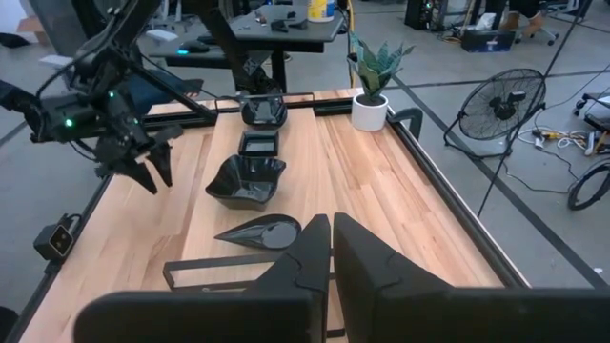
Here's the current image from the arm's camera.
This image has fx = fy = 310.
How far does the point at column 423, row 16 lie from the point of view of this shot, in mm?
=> 4664 mm
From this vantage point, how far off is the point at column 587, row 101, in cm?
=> 260.9 cm
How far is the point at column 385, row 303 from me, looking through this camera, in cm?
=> 5.7 cm
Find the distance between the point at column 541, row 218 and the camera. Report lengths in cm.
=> 172.1 cm
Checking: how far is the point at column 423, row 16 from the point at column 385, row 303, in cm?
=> 551.9 cm
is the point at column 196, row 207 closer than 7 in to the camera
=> no
